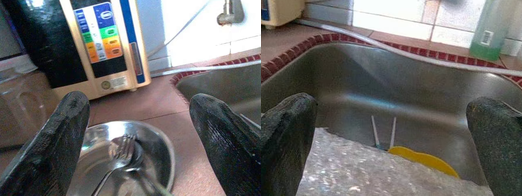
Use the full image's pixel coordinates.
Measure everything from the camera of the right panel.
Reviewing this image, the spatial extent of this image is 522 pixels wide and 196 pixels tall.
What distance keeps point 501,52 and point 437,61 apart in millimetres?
176

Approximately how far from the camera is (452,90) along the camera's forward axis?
494mm

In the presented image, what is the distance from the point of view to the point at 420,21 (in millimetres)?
531

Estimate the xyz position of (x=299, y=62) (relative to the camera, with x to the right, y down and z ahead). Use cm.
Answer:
(-16.4, -6.3, 40.3)

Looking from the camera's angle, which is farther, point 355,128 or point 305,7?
point 305,7

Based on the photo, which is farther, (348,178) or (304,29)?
(304,29)

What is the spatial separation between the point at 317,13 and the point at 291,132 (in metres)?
0.55

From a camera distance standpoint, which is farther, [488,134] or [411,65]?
[411,65]

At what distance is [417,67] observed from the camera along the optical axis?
0.48 meters

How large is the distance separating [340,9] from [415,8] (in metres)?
0.17

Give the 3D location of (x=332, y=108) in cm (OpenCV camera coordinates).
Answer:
(-13.0, 2.2, 50.4)

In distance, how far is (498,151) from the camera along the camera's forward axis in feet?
0.27

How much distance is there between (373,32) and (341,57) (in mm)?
104

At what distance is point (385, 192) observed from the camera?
160 mm

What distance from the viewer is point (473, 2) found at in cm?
49.9

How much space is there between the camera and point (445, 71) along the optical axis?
0.48 metres

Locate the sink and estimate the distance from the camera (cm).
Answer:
(358, 77), 51.1 cm

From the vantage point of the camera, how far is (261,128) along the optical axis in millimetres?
65
